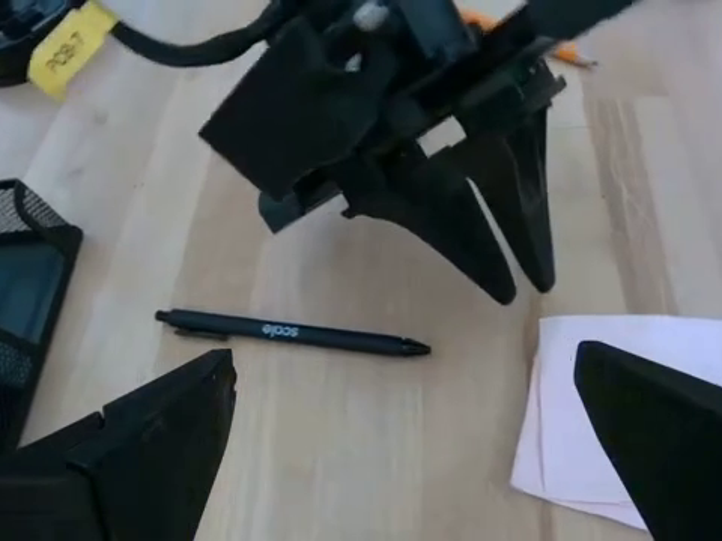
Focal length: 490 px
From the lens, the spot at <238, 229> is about 288 mm away.
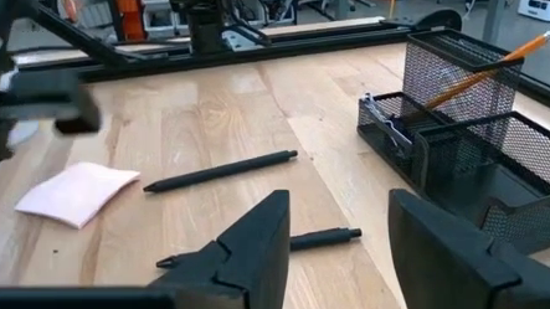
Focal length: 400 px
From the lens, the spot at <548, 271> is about 61 mm away.
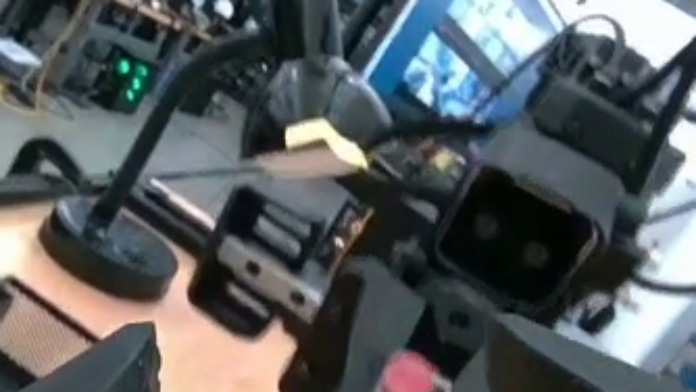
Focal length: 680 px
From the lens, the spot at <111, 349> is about 89 mm away.
